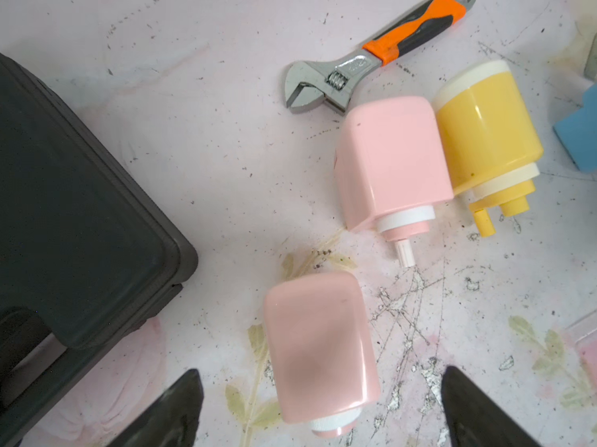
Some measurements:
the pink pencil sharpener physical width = 0.052m
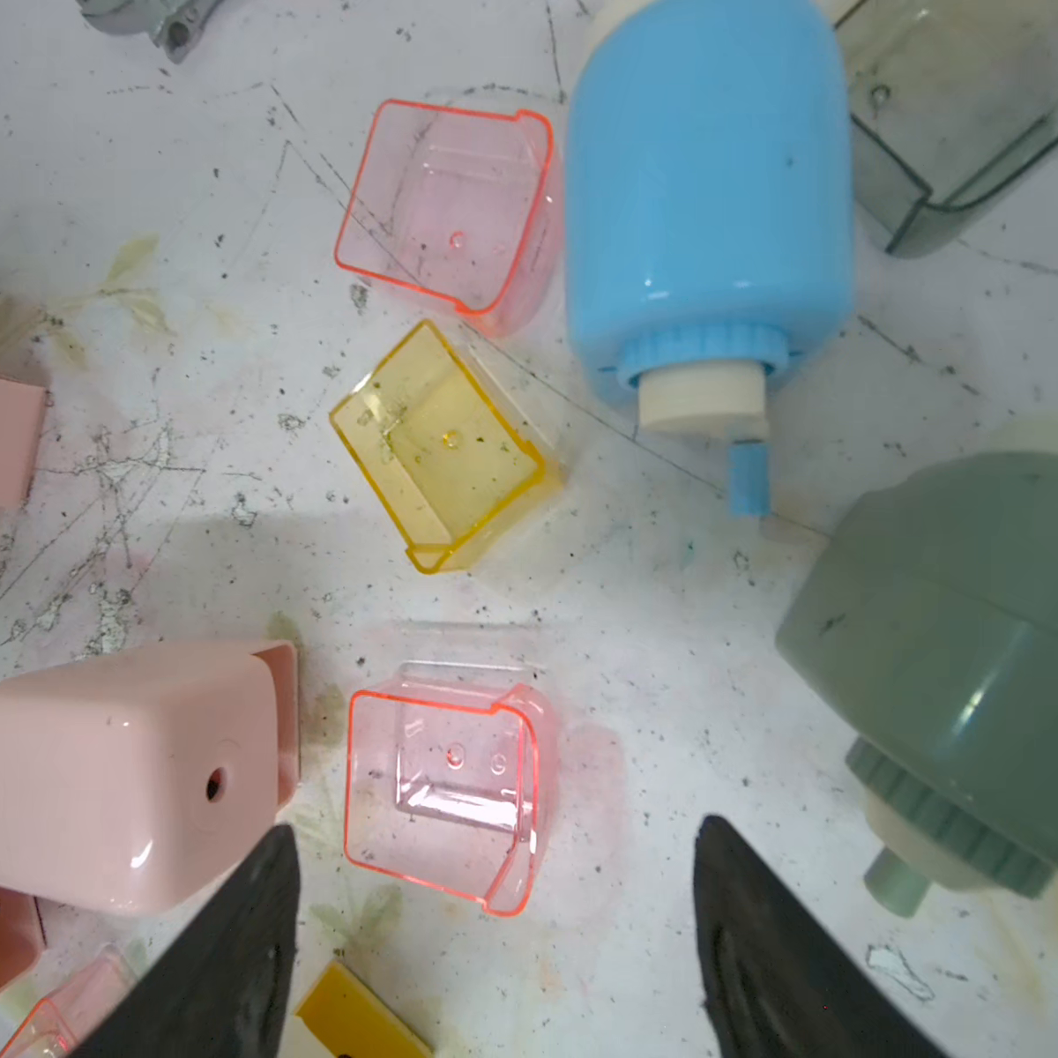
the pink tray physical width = 0.073m
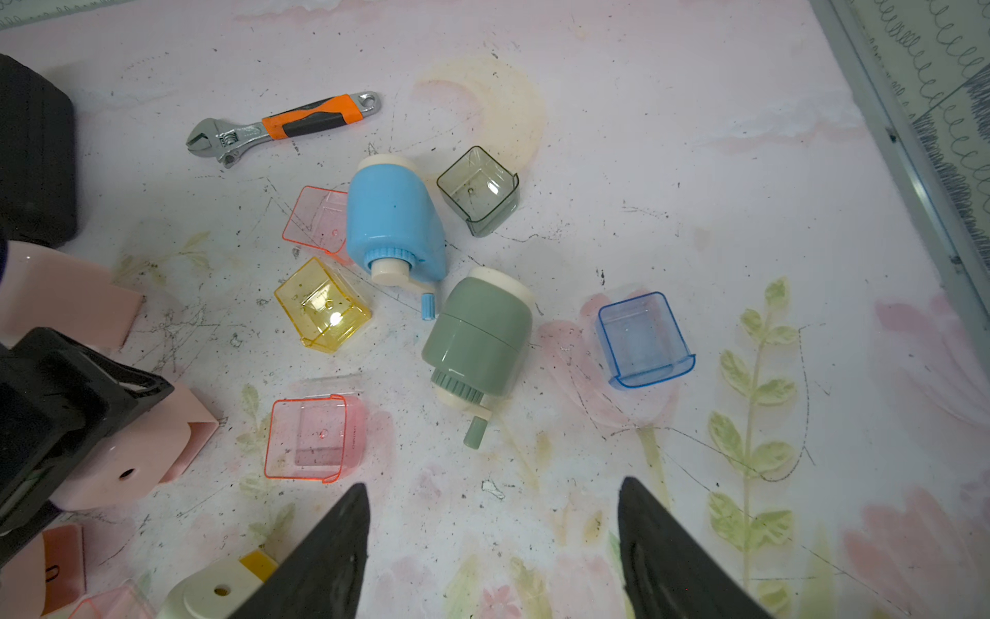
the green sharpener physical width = 0.058m
